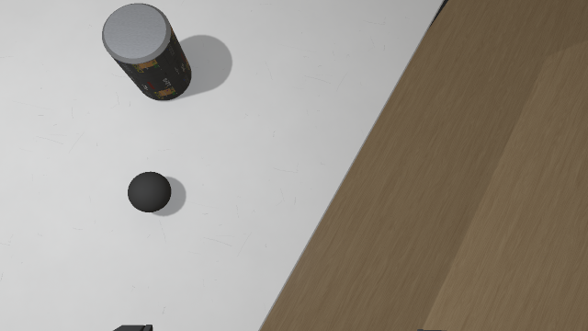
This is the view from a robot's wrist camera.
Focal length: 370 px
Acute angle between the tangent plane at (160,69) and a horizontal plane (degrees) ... 90
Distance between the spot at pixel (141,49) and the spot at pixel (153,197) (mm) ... 164
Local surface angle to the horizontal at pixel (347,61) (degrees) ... 0
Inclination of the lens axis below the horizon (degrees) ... 77
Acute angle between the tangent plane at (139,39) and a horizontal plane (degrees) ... 0
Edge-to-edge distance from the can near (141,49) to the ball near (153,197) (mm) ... 102
